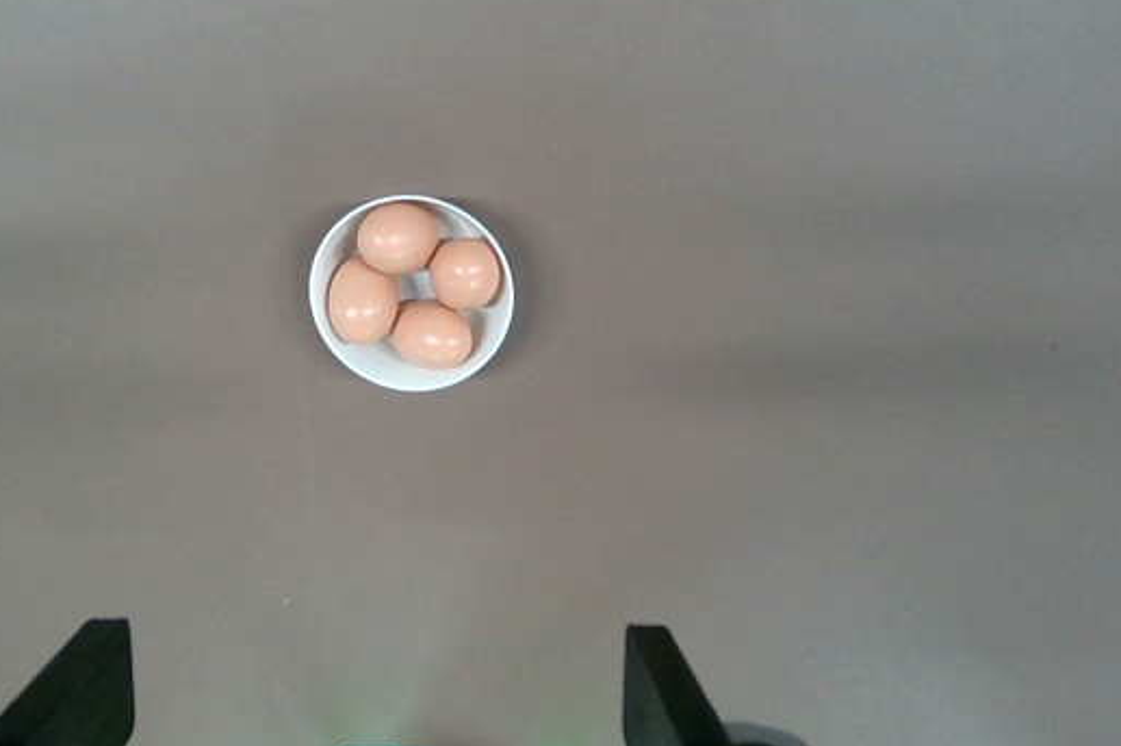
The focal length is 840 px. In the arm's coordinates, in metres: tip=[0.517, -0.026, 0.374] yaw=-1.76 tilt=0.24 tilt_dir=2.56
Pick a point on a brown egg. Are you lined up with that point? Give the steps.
Brown egg: at (361, 291)
Where the gripper would land: (469, 246)
Error right in the image: about -0.064 m
Error up in the image: about -0.027 m
Image right, in the arm's axes = (cos(yaw), sin(yaw)) = (cos(-1.76), sin(-1.76)) = (-0.188, -0.982)
Image up, in the arm's axes = (-sin(yaw), cos(yaw)) = (0.982, -0.188)
Move = error right * image right + error up * image up = -0.064 * (-0.188, -0.982) + (-0.027) * (0.982, -0.188) = (-0.014, 0.068) m
Target = tip + move = (0.517, -0.026) + (-0.014, 0.068) = (0.503, 0.042) m
Length of the move = sqrt((-0.014)^2 + 0.068^2) = 0.069 m
Lined up (within 0.02 m)? 0.069 >= 0.02, so no
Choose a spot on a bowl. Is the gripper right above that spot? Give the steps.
Bowl: at (376, 365)
Where the gripper would land: (469, 246)
Error right in the image: about -0.058 m
Error up in the image: about -0.075 m
Image right, in the arm's axes = (cos(yaw), sin(yaw)) = (cos(-1.76), sin(-1.76)) = (-0.188, -0.982)
Image up, in the arm's axes = (-sin(yaw), cos(yaw)) = (0.982, -0.188)
Move = error right * image right + error up * image up = -0.058 * (-0.188, -0.982) + (-0.075) * (0.982, -0.188) = (-0.063, 0.071) m
Target = tip + move = (0.517, -0.026) + (-0.063, 0.071) = (0.454, 0.045) m
Length of the move = sqrt((-0.063)^2 + 0.071^2) = 0.095 m
Lined up (within 0.02 m)? 0.095 >= 0.02, so no
